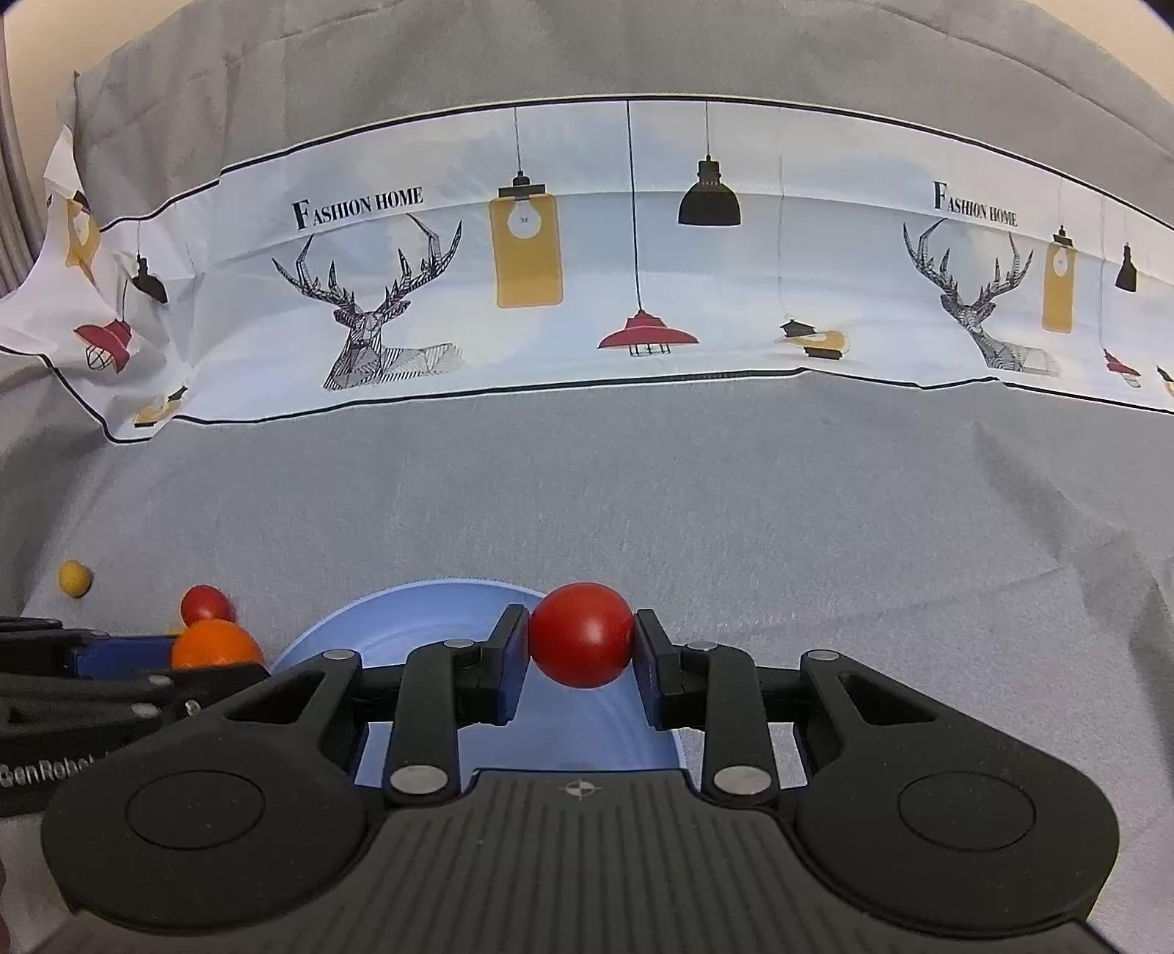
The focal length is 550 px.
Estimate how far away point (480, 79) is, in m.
0.383
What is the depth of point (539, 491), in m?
0.339
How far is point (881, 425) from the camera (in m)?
0.362
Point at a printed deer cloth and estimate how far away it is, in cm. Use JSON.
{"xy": [511, 246], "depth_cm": 47.5}
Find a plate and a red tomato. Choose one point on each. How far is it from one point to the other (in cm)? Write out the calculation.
Plate: pixel (560, 730), depth ≈ 23.1 cm
Red tomato: pixel (580, 627), depth ≈ 13.3 cm
Difference across the image ≈ 7.5 cm
Depth difference = 23.1 - 13.3 = 9.8 cm
Straight-line distance = √(difference across the image² + depth difference²) = √(7.5² + 9.8²) = 12.3 cm
